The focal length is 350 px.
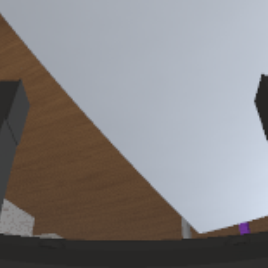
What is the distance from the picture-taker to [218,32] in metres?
0.256

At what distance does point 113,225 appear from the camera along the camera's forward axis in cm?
278.1

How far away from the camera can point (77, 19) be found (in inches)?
9.73

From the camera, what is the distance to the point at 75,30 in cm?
25.5

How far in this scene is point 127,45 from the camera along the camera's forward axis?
267 millimetres

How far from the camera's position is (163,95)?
31.2cm

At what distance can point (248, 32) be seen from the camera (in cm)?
25.6

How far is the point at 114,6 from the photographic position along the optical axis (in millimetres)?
238

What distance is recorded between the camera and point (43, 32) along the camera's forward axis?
0.838ft
